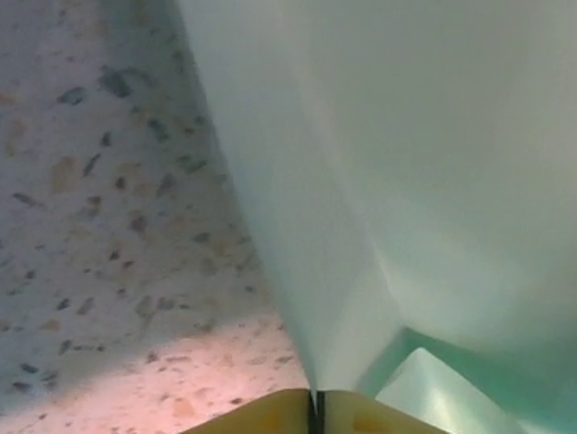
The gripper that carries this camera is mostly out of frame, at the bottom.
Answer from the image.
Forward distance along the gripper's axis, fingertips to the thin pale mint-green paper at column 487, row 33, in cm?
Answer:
4.9
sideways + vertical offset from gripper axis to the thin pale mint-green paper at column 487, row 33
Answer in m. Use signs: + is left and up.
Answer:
(-0.031, 0.047)
